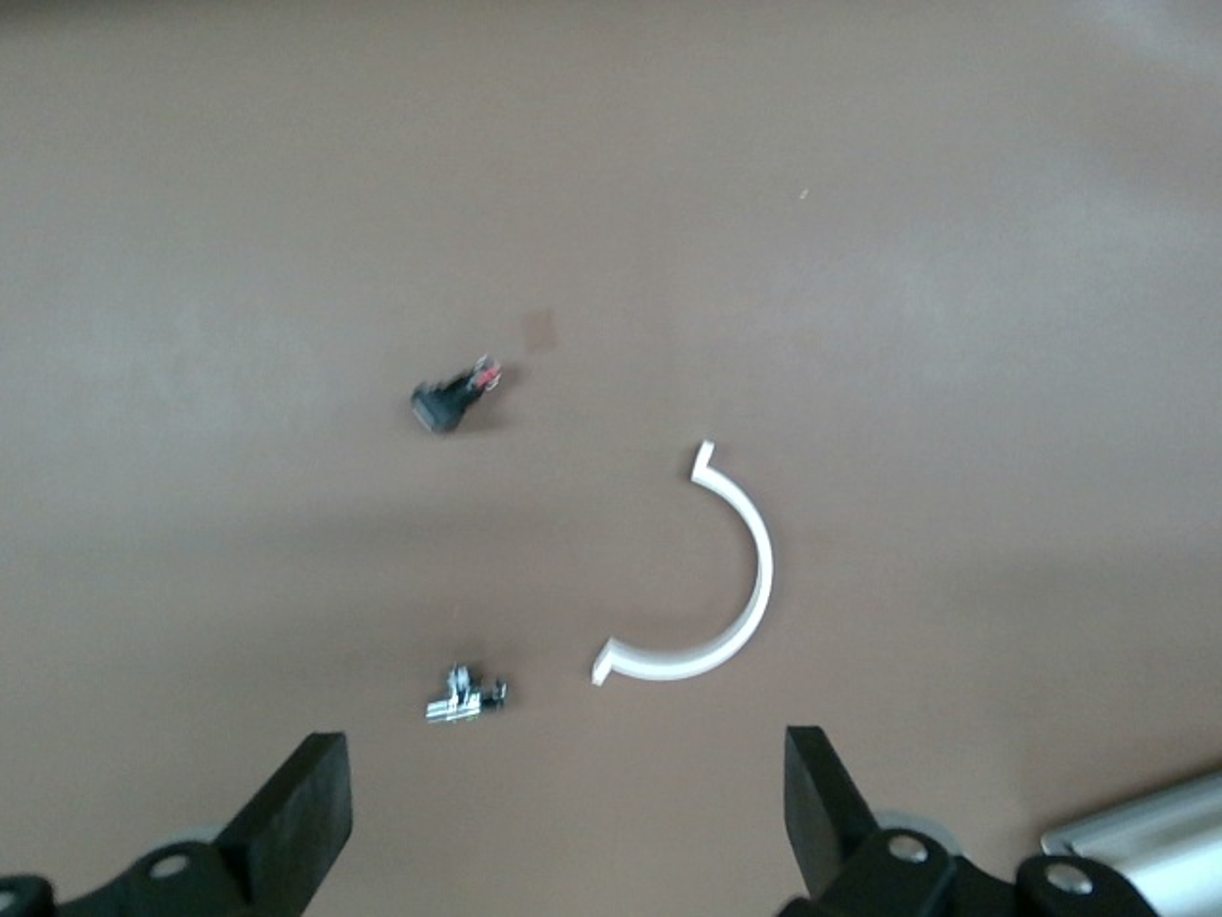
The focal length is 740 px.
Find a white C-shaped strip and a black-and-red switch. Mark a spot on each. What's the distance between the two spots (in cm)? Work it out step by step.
White C-shaped strip: pixel (766, 575), depth ≈ 54.4 cm
Black-and-red switch: pixel (451, 398), depth ≈ 52.2 cm
Gap in the image plane ≈ 26.0 cm
Depth gap = 54.4 − 52.2 = 2.2 cm
Total distance = √(gap in the image plane² + depth gap²) = √(26.0² + 2.2²) = 26.1 cm
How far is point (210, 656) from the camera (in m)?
0.58
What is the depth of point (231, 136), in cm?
54.8
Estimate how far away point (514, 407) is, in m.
0.56
